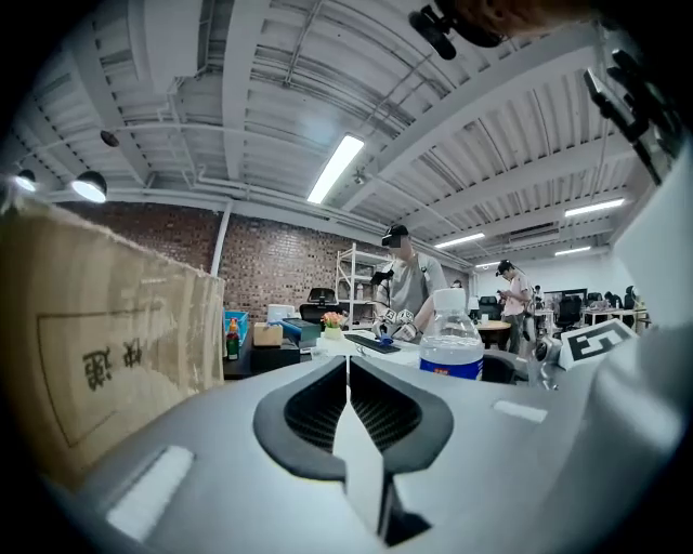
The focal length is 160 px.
(1) Could you estimate how far the spot at pixel (221, 143) is from the camera? Report lengths in m.
Solution: About 1.53 m.
(2) Tell me the distance between the camera and the spot at pixel (366, 209). Report lengths in m.
Solution: Depth: 3.37 m.
(3) depth of the spot at pixel (340, 177)
Report lengths in m.
Solution: 2.43 m from the camera.
